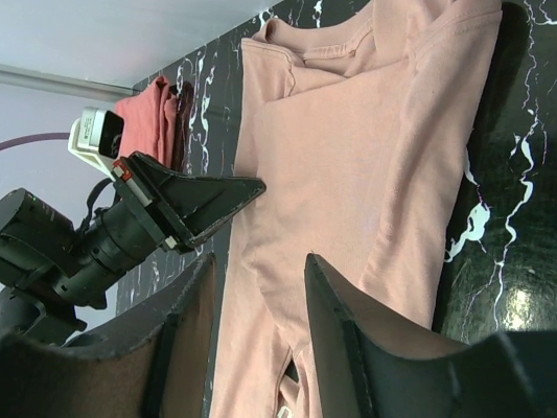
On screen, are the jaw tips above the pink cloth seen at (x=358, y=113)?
no
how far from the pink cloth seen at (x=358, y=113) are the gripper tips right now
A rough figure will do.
~17 centimetres
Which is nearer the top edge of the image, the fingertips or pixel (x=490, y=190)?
pixel (x=490, y=190)
